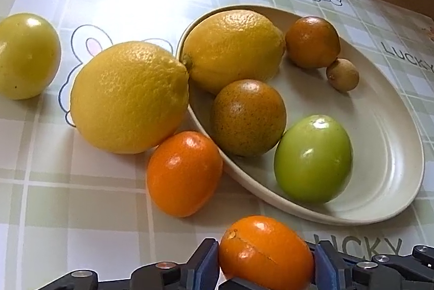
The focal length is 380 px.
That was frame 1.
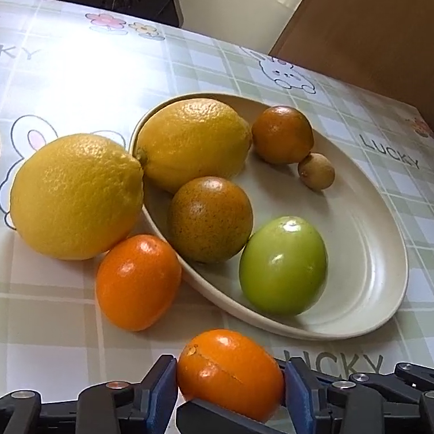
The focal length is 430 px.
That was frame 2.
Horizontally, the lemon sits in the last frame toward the left.
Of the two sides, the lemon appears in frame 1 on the left.
